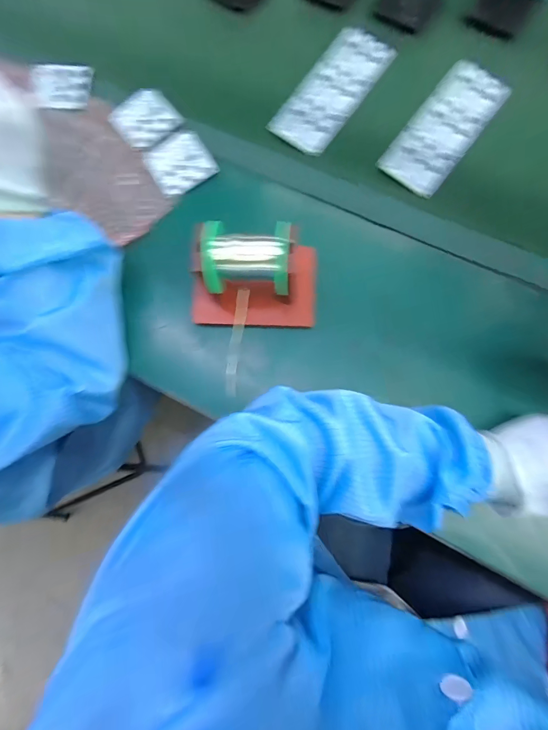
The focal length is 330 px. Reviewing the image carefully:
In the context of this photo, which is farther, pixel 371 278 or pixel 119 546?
pixel 371 278

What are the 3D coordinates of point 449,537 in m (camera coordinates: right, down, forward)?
(0.176, 0.173, 0.331)

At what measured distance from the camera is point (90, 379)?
1.086ft

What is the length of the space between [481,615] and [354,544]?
17.6 cm

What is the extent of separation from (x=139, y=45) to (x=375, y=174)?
2.494 feet

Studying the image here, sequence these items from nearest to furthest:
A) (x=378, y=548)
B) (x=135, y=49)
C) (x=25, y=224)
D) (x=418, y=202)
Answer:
(x=25, y=224), (x=418, y=202), (x=378, y=548), (x=135, y=49)

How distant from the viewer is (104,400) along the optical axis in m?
0.355

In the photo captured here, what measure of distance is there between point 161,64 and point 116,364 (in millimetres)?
866

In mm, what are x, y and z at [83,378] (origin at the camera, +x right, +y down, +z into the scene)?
(-188, 14, 325)

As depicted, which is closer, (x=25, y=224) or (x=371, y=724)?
(x=371, y=724)

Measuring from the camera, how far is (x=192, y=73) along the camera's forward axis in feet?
2.659

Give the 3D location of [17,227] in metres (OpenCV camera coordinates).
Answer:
(-0.240, -0.129, 0.307)

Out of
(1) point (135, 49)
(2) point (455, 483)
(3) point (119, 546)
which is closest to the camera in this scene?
(3) point (119, 546)

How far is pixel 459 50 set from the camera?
0.500m

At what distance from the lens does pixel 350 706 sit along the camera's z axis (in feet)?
0.562

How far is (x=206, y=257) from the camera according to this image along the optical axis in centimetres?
31.2

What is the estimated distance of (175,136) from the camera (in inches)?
17.39

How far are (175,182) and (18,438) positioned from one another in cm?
34.3

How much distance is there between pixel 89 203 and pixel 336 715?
52.4 centimetres

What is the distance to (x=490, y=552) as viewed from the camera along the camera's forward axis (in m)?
0.320

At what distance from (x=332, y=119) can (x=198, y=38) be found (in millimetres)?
605

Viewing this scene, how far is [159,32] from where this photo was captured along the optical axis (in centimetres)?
76.4

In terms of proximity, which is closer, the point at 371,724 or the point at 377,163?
the point at 371,724
